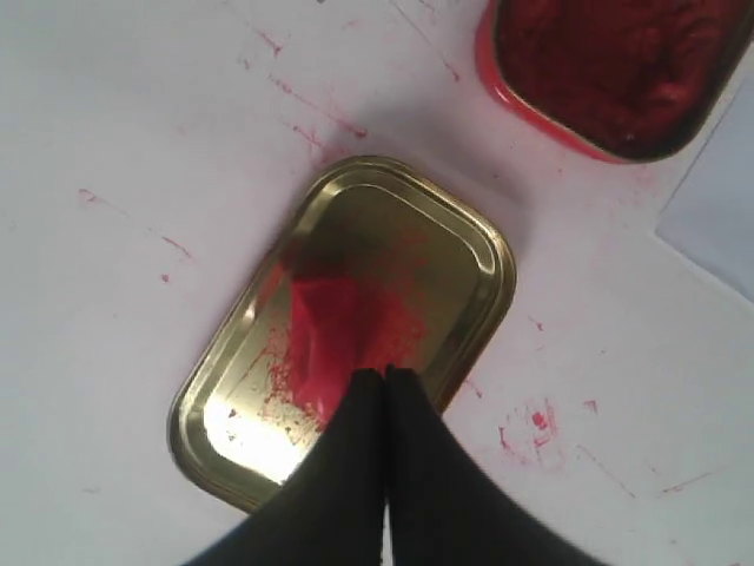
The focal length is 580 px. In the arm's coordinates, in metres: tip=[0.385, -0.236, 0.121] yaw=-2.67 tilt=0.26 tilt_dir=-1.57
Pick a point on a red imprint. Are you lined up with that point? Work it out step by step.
Red imprint: pixel (456, 76)
Going straight down, the gripper lands at: (351, 315)
Offset right in the picture ≈ 0.038 m
Offset up in the picture ≈ 0.084 m
Picture right, in the arm's axes = (cos(yaw), sin(yaw)) = (cos(-2.67), sin(-2.67)) = (-0.891, -0.454)
Picture up, in the arm's axes = (-sin(yaw), cos(yaw)) = (0.454, -0.891)
Move = offset right × picture right + offset up × picture up = 0.038 × (-0.891, -0.454) + 0.084 × (0.454, -0.891) = (0.004, -0.092) m
New position = tip + move = (0.385, -0.236) + (0.004, -0.092) = (0.389, -0.328) m
Distance to move = √(0.004² + (-0.092)²) = 0.092 m
Lined up (within 0.02 m)? 0.092 ≥ 0.02, so no
